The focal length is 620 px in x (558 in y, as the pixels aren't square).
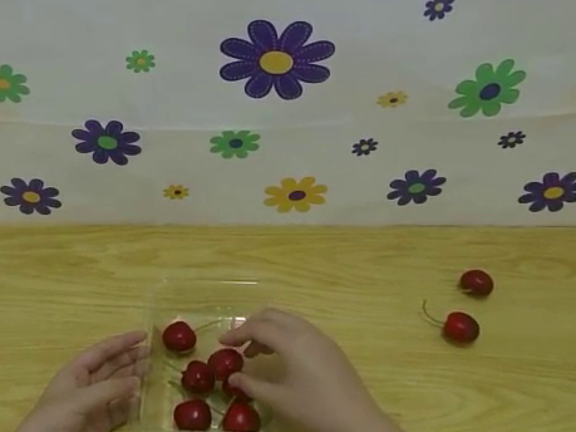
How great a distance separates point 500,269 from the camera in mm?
732

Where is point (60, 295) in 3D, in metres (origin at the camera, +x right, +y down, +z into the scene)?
(-0.246, 0.097, 0.656)

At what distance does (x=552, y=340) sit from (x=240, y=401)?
319mm

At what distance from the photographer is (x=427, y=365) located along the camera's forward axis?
63.5 centimetres

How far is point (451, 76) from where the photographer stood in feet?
1.900

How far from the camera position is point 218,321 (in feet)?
2.133

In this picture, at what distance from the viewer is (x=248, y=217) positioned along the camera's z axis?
29.11 inches

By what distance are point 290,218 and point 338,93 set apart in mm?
215

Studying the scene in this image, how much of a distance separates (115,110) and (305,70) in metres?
0.188

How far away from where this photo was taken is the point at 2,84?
0.547 meters

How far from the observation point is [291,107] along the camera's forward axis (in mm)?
585

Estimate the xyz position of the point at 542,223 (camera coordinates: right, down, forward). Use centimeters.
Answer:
(28.9, 0.7, 77.3)

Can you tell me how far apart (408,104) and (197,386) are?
352 millimetres

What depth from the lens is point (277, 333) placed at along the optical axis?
20.73 inches

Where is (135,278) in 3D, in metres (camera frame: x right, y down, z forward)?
(-0.169, 0.077, 0.682)

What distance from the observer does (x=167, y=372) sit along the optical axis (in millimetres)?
600
